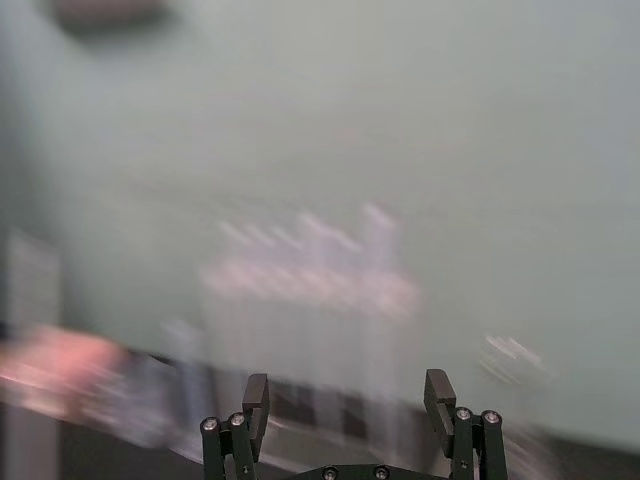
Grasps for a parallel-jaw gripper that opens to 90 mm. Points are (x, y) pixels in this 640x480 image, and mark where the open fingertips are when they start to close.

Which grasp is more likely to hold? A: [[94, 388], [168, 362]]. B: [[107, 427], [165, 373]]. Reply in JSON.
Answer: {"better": "B", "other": "slips"}

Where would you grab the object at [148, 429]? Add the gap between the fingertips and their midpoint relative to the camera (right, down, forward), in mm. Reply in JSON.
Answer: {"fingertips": [[96, 413], [177, 382]], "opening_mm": 78, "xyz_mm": [-190, 155, 402]}

